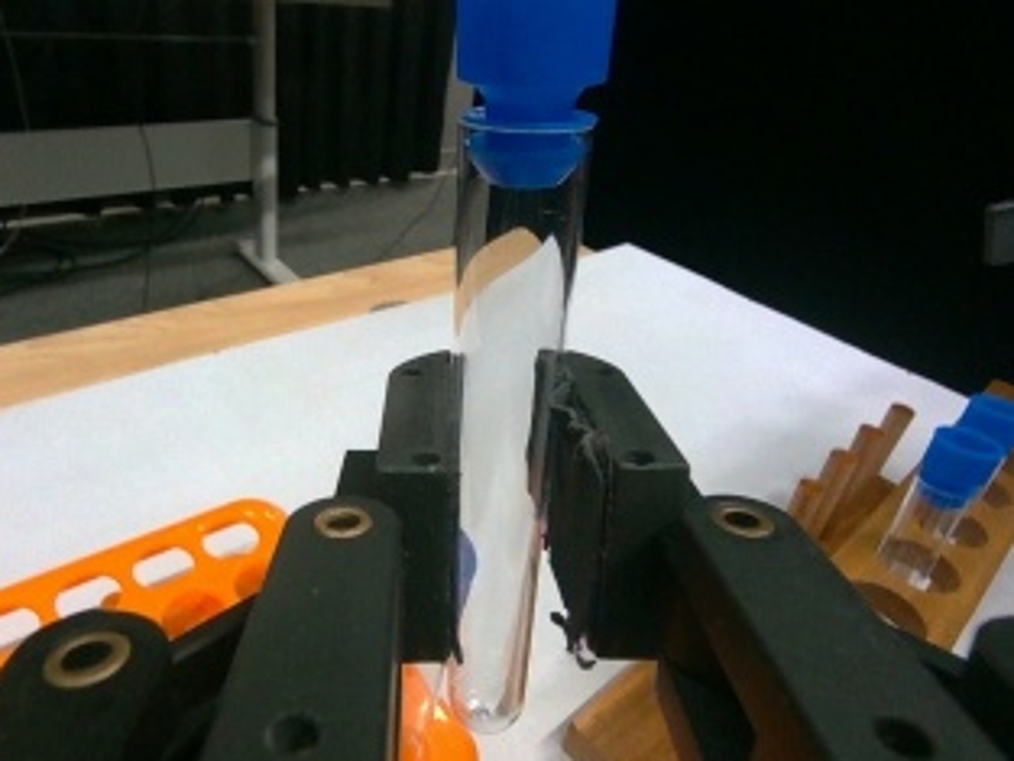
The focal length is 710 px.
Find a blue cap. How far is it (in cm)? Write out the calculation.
Location: (960, 461)
Edges: (937, 506), (975, 431)
Span in the image = √((975 − 937)² + (506 − 431)²) = 84 px
Physical span ≈ 2.4 cm
Depth = focal length × physical span / span in the image = 710 × 2.4 / 84 = 20.3 cm
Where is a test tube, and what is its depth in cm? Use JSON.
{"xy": [523, 160], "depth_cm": 6.3}
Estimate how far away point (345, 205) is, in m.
2.43
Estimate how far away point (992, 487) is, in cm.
24.6
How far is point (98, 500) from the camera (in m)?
0.30
